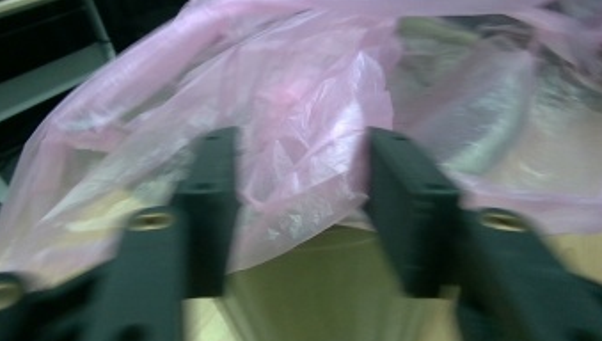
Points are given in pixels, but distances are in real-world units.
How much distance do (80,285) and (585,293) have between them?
0.263ft

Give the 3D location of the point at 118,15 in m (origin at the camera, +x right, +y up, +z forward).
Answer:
(-0.968, 0.822, 1.919)

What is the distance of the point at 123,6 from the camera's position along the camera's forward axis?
1924 mm

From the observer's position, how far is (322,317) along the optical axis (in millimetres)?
206

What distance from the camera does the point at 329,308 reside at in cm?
20.3

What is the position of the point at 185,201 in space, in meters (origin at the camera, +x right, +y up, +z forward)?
(-0.023, -0.006, 0.076)

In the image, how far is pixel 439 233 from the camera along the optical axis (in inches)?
3.19

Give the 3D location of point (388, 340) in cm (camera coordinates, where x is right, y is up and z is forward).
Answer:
(5.2, -10.2, 24.0)

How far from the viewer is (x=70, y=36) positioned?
1.771 m

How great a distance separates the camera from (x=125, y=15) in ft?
6.385

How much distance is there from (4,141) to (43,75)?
400mm

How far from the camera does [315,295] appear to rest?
0.642 ft

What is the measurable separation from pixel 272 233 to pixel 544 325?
0.077 metres

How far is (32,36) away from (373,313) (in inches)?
81.11

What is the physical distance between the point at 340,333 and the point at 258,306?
0.158ft

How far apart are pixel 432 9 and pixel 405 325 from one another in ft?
0.599

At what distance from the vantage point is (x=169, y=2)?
6.824 feet

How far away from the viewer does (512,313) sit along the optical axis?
0.197 ft
